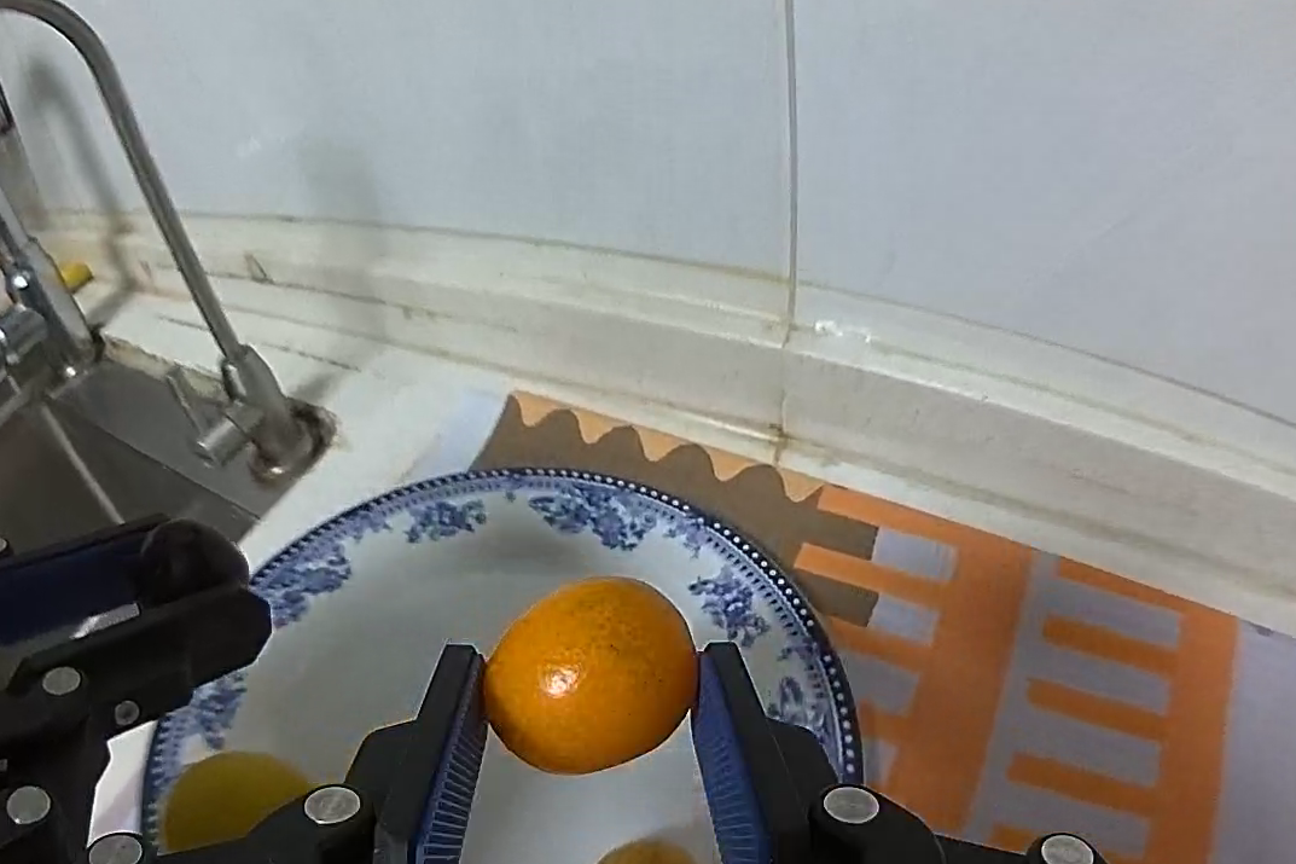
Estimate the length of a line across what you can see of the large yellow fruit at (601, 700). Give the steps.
Actual span: about 2.8 cm
Edge pixels: (549, 596), (630, 758)
Span in pixels = sqrt((630 - 549)^2 + (758 - 596)^2) = 181 px
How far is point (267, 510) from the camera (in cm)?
32.5
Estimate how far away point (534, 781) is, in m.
0.20
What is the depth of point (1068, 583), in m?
0.21
